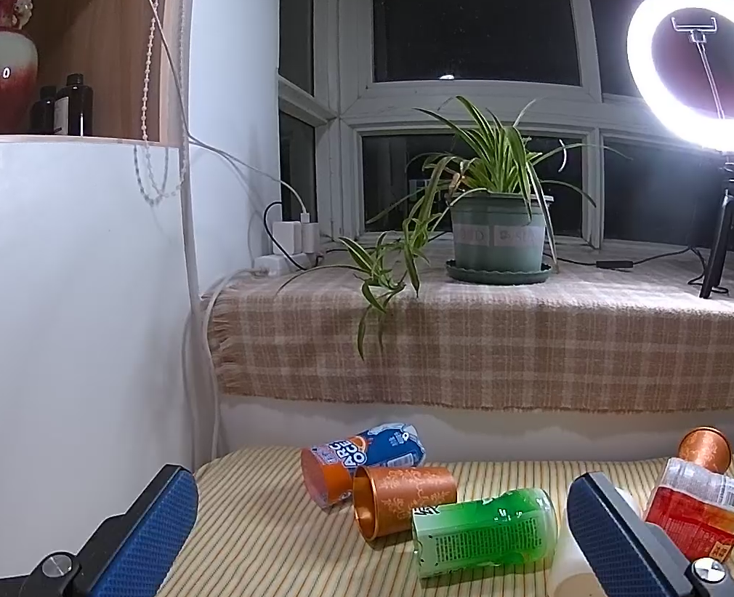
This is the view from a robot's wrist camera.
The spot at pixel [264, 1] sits 67.3 cm from the camera.
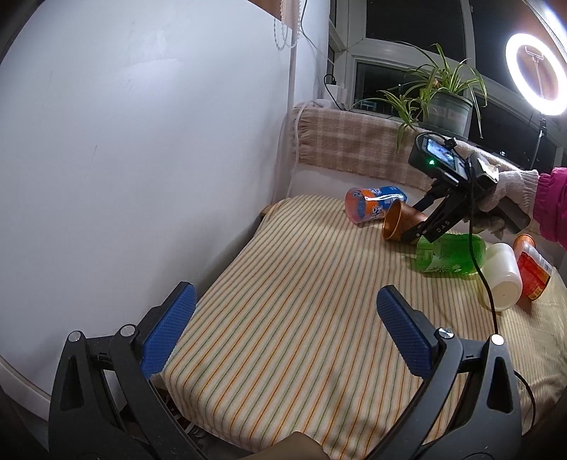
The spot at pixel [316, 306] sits 22.6 cm from the camera.
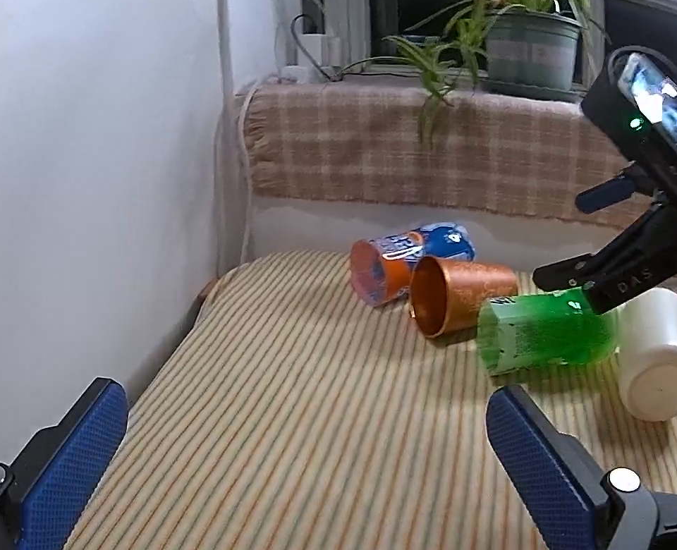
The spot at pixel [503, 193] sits 46.7 cm from the camera.
